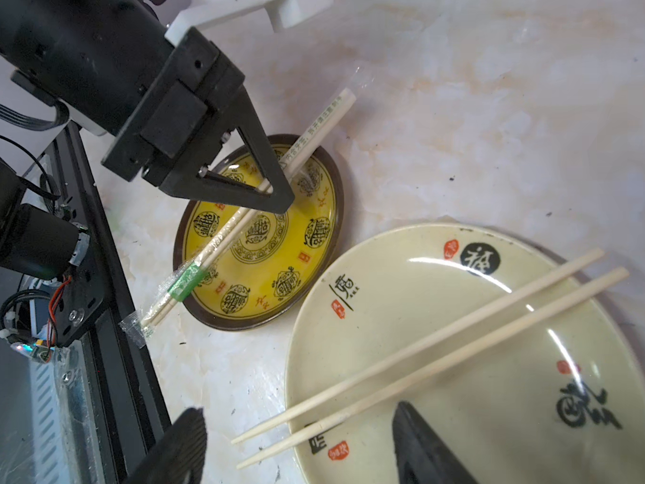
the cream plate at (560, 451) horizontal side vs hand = right
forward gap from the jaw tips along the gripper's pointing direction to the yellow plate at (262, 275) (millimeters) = 137
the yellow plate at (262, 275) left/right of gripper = left
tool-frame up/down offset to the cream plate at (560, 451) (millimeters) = 41 down
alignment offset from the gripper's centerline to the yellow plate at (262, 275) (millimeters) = 27 left, 37 down
